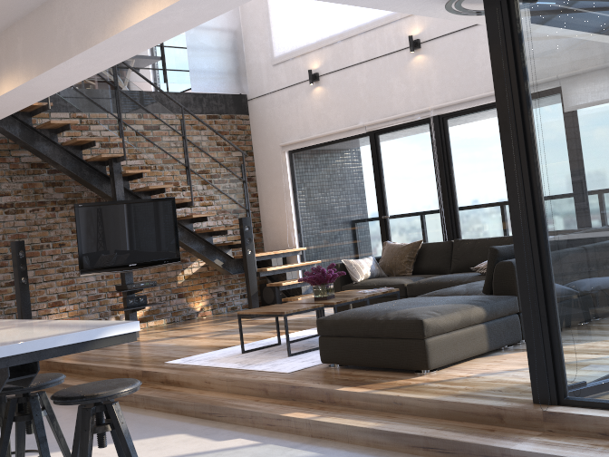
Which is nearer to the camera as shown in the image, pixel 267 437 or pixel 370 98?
pixel 267 437

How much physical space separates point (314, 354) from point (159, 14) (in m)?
2.96

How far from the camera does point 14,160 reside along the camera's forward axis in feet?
29.9

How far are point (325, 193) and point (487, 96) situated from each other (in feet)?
9.30

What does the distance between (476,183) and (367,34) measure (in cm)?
230

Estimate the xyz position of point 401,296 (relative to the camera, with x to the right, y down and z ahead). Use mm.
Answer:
(936, 655, 7701)

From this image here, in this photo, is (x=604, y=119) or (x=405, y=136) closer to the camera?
(x=604, y=119)

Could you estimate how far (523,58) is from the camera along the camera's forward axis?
148 inches

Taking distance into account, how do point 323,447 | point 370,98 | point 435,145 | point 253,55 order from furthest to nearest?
1. point 253,55
2. point 370,98
3. point 435,145
4. point 323,447

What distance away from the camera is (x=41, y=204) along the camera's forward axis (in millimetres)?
9281

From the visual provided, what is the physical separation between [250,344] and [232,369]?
1.25m

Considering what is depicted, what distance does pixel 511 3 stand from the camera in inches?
148

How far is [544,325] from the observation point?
378cm

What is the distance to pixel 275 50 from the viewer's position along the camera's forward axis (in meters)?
10.7

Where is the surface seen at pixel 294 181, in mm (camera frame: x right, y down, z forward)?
(-124, -625, 10731)

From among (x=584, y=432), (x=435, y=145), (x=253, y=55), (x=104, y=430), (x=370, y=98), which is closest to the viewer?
(x=104, y=430)

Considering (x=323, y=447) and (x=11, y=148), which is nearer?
(x=323, y=447)

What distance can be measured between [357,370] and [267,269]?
15.0 ft

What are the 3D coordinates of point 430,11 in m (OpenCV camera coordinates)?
(0.68, -1.17, 4.26)

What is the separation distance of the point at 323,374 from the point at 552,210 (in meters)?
2.21

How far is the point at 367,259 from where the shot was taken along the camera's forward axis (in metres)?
8.44

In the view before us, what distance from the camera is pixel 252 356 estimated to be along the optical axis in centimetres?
651

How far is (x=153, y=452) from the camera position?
4.70 meters
